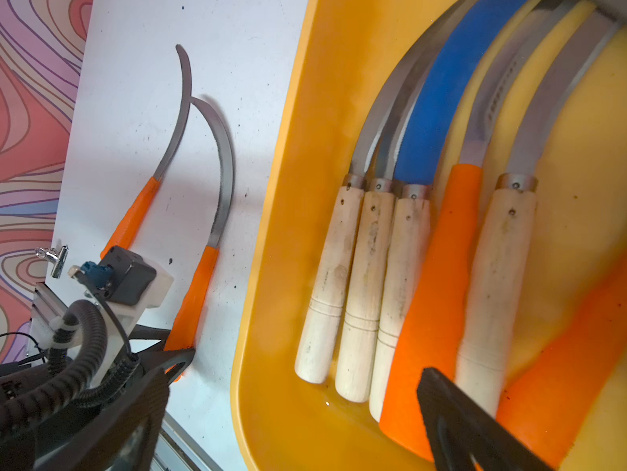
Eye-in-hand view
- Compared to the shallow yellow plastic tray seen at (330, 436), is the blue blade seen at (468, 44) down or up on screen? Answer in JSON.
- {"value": "up"}
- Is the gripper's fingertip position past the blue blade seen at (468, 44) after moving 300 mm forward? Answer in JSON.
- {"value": true}
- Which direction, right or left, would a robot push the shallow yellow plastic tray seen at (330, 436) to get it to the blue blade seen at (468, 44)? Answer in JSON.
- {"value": "right"}
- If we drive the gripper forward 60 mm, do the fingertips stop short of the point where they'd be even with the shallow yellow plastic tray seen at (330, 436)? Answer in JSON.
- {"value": false}
